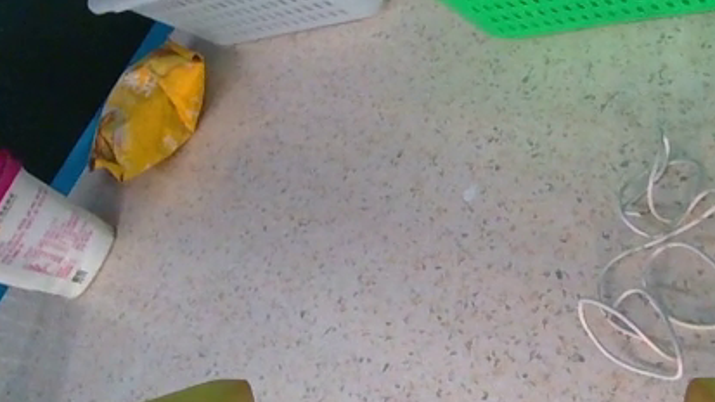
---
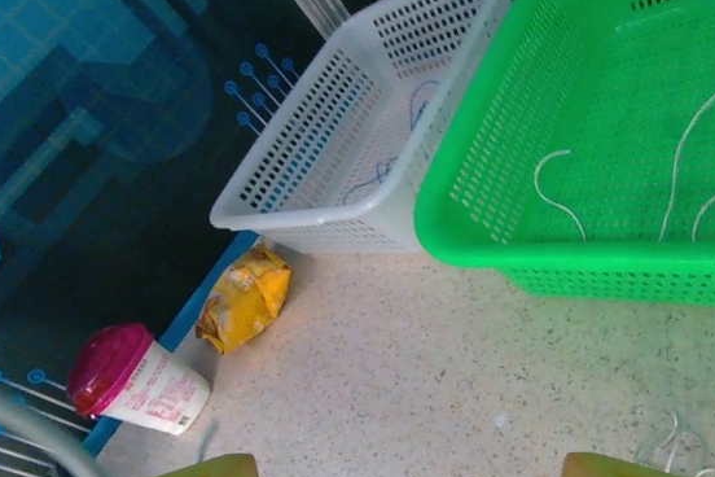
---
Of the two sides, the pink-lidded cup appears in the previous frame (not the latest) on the left.
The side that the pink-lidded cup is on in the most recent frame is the left.
